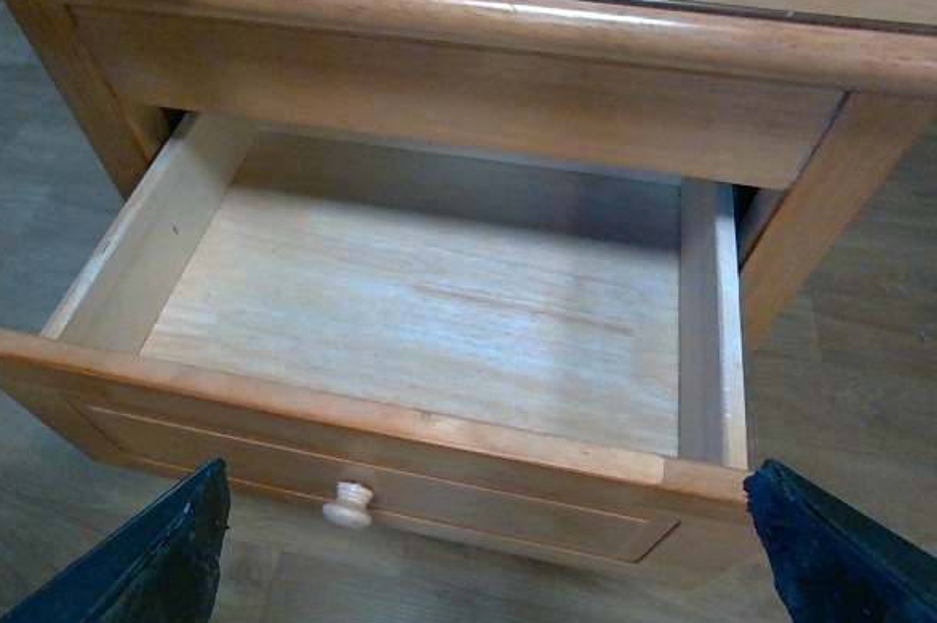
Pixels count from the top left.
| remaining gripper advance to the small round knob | 14.5cm |
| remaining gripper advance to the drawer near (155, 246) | 29.0cm |
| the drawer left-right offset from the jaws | left: 17.6cm |
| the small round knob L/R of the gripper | left |
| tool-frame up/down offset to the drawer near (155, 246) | down: 8.1cm |
